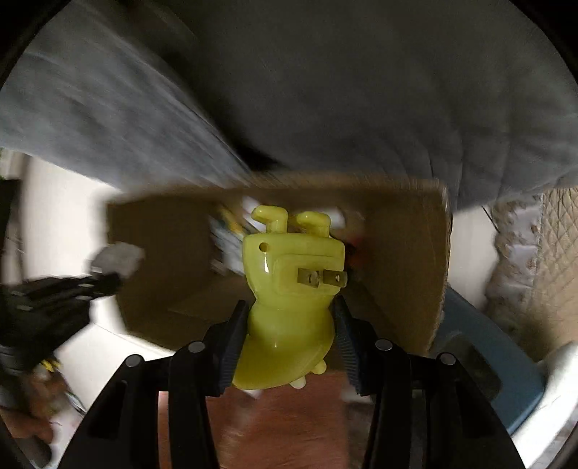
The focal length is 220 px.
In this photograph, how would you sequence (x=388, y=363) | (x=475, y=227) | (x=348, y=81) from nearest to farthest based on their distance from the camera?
(x=388, y=363) < (x=348, y=81) < (x=475, y=227)

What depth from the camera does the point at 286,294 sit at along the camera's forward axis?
10.2 cm

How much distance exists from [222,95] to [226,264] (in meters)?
0.46

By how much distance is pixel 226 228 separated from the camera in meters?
0.54

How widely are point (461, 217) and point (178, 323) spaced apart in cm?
72.5

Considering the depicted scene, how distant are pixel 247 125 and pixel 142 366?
22.7 centimetres

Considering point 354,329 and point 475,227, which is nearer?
point 354,329

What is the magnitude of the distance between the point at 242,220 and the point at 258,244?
1.478 feet

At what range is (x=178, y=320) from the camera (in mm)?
288

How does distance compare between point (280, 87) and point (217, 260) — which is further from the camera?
point (217, 260)

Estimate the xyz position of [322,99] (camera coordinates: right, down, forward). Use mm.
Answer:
(24, -118, 143)

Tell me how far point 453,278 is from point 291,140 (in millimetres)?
602

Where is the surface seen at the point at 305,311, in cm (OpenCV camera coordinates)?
(0.7, 3.0, 10.6)

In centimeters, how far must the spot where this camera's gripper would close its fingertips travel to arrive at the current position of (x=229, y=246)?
44.8

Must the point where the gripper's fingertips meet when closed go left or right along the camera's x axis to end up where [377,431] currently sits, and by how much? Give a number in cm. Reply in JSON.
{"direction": "right", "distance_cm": 2.1}

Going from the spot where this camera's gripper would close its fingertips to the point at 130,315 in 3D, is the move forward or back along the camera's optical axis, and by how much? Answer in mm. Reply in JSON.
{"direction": "forward", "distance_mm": 121}

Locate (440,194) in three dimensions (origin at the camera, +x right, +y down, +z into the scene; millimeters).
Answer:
(129, -48, 155)

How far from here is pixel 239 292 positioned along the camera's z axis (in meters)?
0.43

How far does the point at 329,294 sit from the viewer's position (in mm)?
106

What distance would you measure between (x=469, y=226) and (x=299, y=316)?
66.6cm

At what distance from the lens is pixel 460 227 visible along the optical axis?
0.51 m

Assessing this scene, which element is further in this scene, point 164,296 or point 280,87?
point 164,296

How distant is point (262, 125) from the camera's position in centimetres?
20.4

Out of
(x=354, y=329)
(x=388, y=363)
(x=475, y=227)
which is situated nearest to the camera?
(x=388, y=363)

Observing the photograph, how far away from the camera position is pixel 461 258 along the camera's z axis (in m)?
0.52

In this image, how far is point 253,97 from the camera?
0.15m

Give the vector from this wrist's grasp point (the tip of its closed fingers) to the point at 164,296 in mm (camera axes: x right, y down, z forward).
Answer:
(-227, 45, 217)
